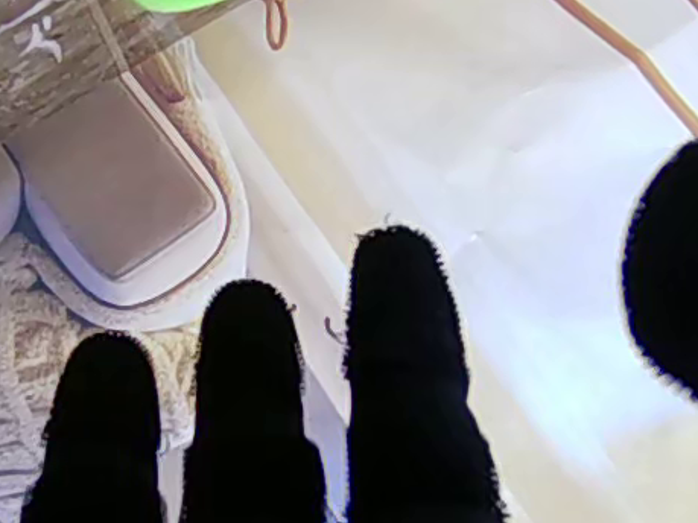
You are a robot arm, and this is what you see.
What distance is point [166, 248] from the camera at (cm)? 47.0 centimetres
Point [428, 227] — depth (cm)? 52.0 centimetres
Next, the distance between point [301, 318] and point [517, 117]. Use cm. 19.6 centimetres
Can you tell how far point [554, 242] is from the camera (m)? 0.538 metres
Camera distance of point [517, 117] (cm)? 55.8 centimetres
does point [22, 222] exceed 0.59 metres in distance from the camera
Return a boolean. false
